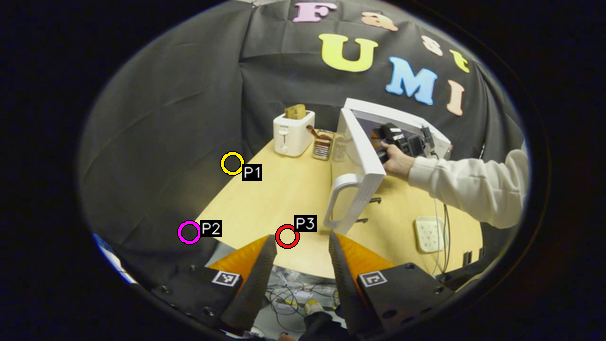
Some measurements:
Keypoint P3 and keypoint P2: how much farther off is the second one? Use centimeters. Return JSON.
{"estimate_cm": 25.7}
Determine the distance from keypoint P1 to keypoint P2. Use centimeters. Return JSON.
{"estimate_cm": 58.3}
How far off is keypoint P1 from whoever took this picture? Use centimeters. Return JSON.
{"estimate_cm": 91.4}
